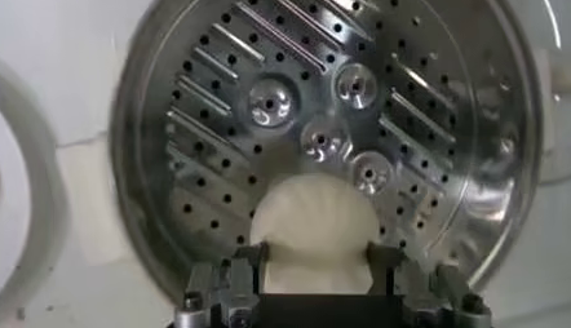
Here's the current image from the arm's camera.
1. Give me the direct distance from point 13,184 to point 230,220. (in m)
approx 0.235 m
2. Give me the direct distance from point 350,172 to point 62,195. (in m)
approx 0.303 m
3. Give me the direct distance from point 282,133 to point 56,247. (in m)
approx 0.290 m
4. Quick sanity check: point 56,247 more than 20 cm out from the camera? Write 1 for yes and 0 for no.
1
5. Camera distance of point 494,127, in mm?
Roughly 333 mm.
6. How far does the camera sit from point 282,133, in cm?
I'd estimate 32.8 cm.
